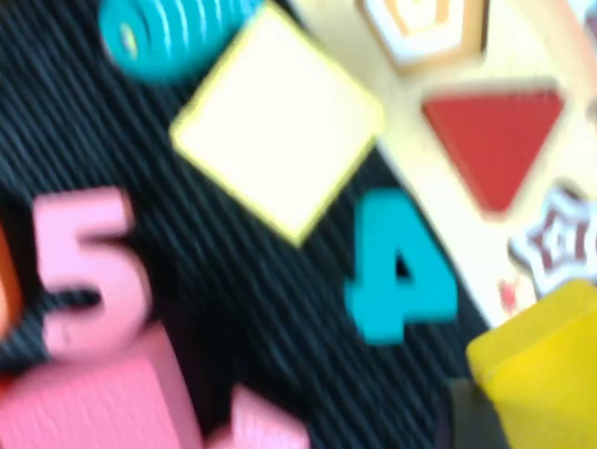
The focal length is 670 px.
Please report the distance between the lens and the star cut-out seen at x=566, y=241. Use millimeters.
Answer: 184 mm
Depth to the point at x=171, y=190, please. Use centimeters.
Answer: 18.6 cm
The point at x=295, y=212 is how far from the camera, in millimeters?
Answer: 157 mm
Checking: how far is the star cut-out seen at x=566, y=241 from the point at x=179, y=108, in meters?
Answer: 0.112 m
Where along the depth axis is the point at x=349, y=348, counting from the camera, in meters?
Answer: 0.195 m
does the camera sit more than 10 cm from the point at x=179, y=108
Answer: yes
